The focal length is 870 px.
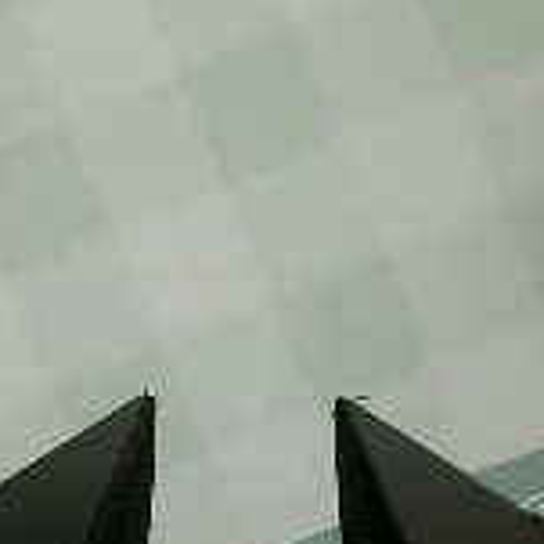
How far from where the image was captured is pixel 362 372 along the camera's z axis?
28.0cm

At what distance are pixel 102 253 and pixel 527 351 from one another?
140mm

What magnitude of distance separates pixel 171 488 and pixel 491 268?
12.6 centimetres

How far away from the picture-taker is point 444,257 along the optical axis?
276mm

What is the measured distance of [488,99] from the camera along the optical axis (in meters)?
0.272

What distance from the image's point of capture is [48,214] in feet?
0.911

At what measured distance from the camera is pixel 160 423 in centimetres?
28.2

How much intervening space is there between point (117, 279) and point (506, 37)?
14.3 centimetres

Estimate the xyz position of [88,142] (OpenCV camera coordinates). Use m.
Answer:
(-0.058, -0.041, 0.276)

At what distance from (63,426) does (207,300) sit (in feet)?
0.209

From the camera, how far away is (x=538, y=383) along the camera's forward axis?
0.914 ft

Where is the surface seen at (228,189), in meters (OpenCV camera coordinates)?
(-0.014, -0.026, 0.276)

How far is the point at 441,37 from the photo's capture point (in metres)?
0.271

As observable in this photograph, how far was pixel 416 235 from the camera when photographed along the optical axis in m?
0.276

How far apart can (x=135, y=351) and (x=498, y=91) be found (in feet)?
0.464

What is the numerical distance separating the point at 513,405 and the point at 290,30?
0.455 feet

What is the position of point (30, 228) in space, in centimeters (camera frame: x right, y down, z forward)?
(-7.8, -1.4, 27.8)

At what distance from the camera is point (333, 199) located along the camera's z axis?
0.904 feet
